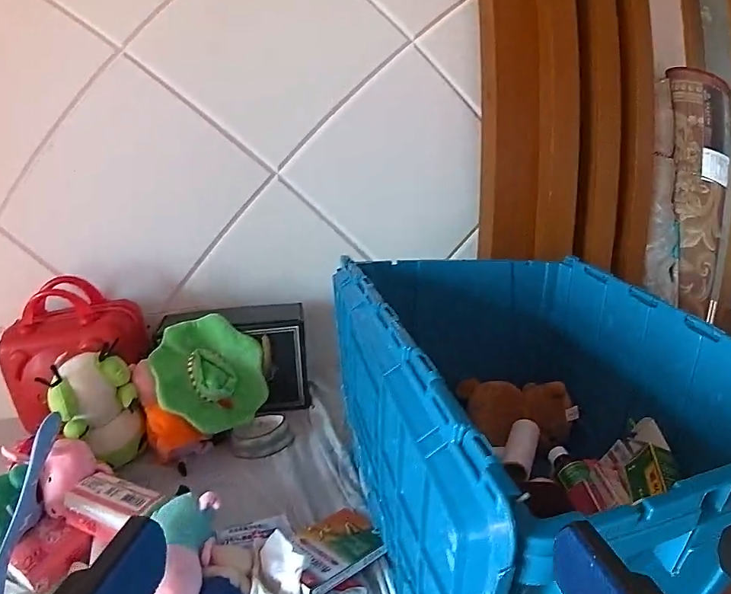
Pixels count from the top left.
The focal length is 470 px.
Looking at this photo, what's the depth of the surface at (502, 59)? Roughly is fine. Around 0.86 meters.
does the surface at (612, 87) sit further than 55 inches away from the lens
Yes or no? No.
